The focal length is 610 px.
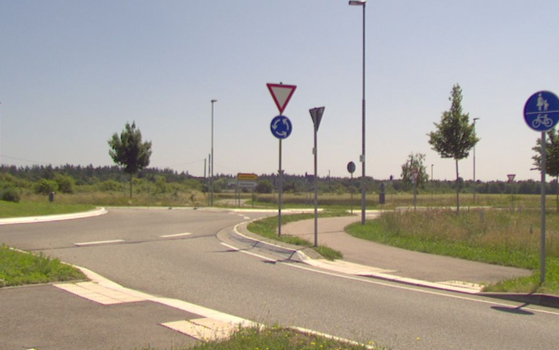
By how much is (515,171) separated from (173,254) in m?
30.0

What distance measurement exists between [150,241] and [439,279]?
829 centimetres

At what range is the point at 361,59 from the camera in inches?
882

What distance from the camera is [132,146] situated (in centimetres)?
5246

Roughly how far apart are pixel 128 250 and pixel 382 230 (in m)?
8.73

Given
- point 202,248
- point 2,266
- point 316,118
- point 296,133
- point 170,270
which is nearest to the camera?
point 2,266

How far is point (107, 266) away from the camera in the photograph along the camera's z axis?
1090cm

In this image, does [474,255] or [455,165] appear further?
[455,165]

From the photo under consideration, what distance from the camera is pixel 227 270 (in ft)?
35.3

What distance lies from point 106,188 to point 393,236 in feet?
218

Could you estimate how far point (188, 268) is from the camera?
35.5 ft

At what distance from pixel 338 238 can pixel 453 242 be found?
3.85 m

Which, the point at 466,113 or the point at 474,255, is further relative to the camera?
the point at 466,113

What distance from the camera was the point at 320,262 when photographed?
39.5 feet

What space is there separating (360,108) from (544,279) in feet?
43.0

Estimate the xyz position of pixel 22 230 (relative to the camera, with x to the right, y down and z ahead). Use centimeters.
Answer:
(-783, 165, 1864)

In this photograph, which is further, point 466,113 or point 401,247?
point 466,113

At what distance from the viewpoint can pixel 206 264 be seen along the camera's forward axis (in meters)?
11.4

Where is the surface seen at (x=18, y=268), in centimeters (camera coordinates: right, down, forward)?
(-389, 135, 913)

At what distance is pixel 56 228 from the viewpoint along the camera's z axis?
19.7 metres

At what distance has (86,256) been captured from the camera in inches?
493

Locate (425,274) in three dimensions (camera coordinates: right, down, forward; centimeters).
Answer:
(256, 169, 1069)

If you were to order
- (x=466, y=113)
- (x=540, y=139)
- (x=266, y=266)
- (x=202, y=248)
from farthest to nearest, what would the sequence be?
(x=540, y=139) → (x=466, y=113) → (x=202, y=248) → (x=266, y=266)
